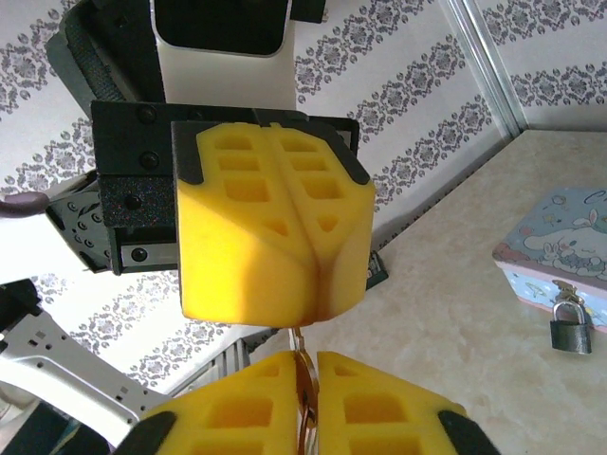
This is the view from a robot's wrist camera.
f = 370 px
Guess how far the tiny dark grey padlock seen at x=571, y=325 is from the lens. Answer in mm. Estimated at 359 millimeters.
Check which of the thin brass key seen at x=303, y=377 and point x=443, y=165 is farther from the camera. Point x=443, y=165 sits farther back.
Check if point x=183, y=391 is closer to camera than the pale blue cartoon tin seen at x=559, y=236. No
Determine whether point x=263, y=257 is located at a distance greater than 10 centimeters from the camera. No
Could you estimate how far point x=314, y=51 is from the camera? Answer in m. Its depth is about 0.659 meters.
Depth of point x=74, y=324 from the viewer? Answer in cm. 70.6 centimeters, roughly.
